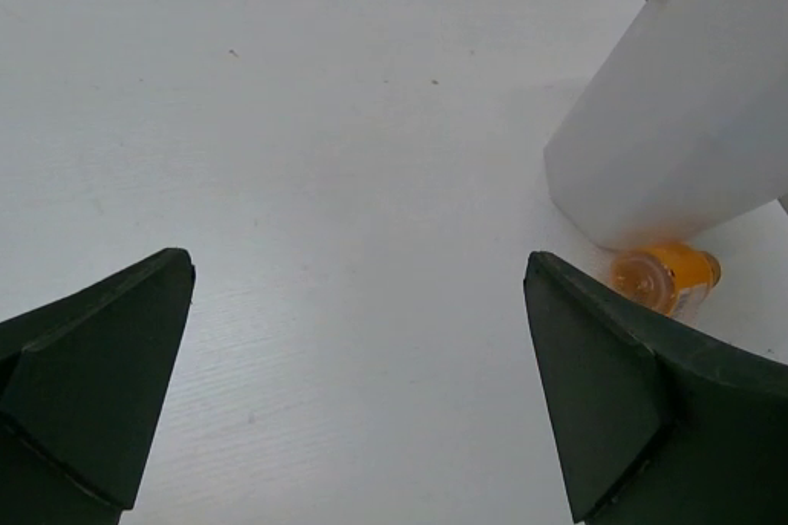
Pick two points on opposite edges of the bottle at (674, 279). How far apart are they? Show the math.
Real span ≈ 8.3 cm
Opposite edges: (616, 256), (709, 293)
Span in the image = √((709 - 616)² + (293 - 256)²) = 100 px
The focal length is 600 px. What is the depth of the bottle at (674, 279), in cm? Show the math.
Depth = focal length · real span / span in the image = 600 · 8.3 / 100 = 49.8 cm
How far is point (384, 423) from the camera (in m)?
0.437
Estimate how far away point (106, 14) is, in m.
0.537
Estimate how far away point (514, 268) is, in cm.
54.0
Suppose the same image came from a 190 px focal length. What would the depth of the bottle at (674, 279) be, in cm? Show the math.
Depth = focal length · real span / span in the image = 190 · 8.3 / 100 = 15.8 cm
